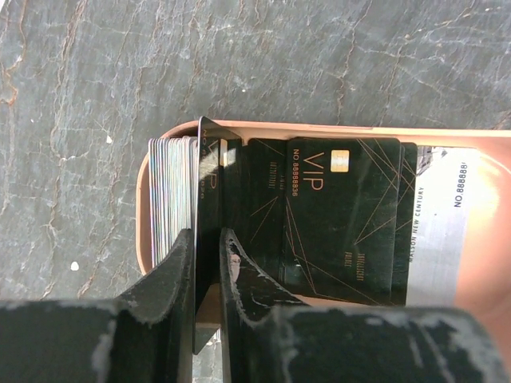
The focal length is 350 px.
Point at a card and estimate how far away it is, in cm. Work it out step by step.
Pixel: (344, 169)
Opposite edges: (339, 299), (343, 139)
Size in pixels = √((343 - 339)² + (299 - 139)²) = 160 px
Real size ≈ 8.4 cm
Depth = focal length · real size / size in pixels = 350 · 8.4 / 160 = 18.4 cm
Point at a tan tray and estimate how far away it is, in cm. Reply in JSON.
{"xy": [501, 281], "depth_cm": 16.2}
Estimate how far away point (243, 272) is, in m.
0.094
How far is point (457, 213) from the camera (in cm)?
16.4
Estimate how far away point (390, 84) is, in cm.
17.1
